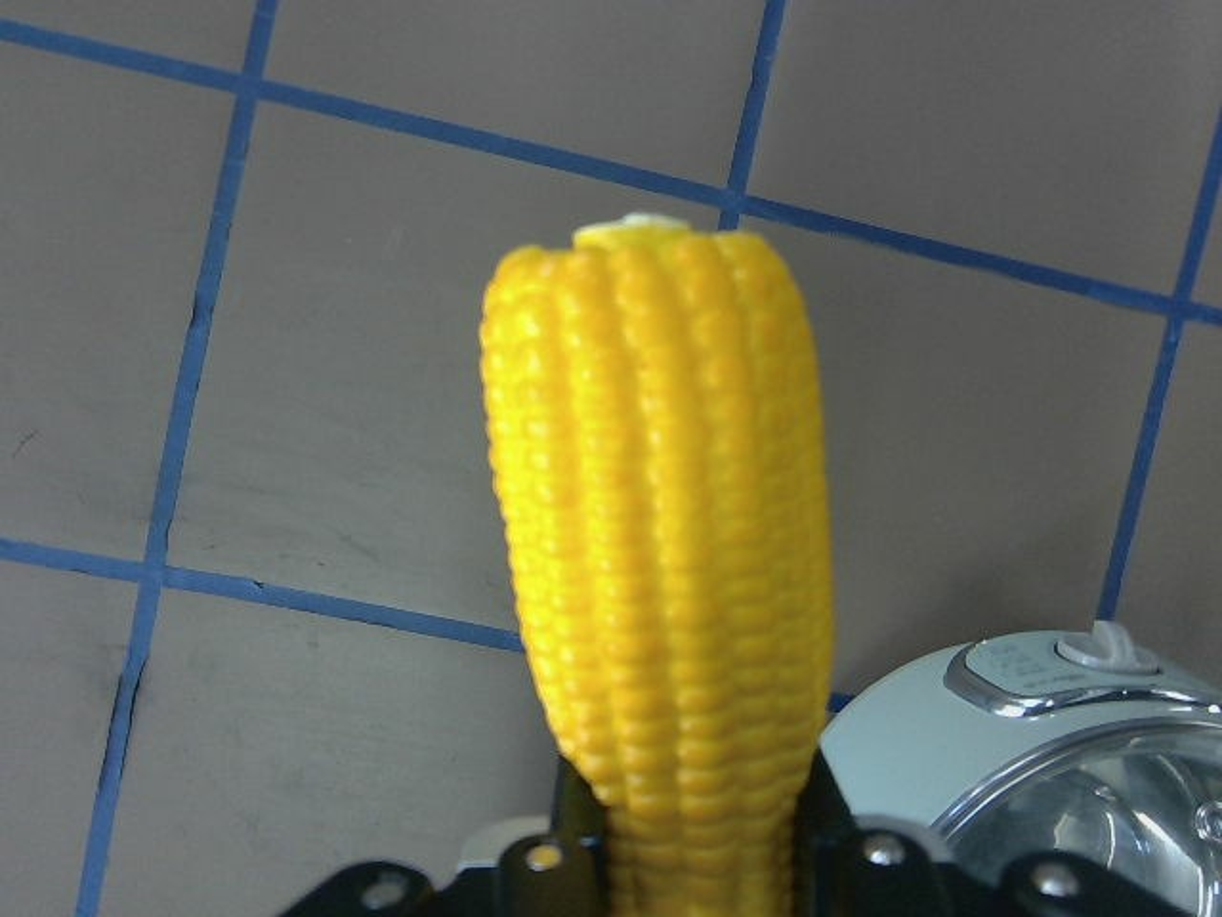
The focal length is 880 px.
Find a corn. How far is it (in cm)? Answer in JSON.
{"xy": [652, 373], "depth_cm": 11.4}
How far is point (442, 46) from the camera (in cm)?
42.6
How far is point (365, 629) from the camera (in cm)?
43.7
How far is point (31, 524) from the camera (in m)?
0.42
